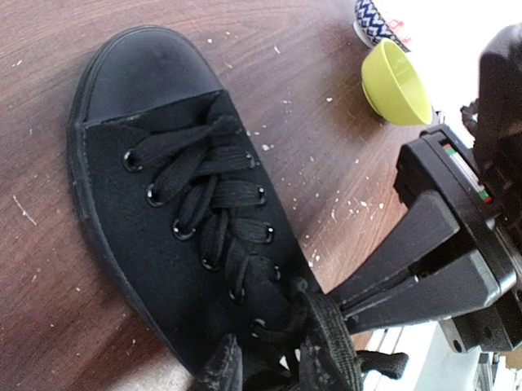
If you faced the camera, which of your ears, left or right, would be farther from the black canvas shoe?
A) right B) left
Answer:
B)
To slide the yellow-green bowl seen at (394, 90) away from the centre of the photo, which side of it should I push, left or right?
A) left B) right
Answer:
A)
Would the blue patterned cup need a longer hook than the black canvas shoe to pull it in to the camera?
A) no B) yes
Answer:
B)
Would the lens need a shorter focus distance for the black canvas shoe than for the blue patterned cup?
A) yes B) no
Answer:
A)
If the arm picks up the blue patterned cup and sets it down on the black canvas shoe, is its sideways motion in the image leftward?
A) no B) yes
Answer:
B)
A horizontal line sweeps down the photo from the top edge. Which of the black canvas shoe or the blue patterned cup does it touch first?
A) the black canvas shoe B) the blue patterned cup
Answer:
B)
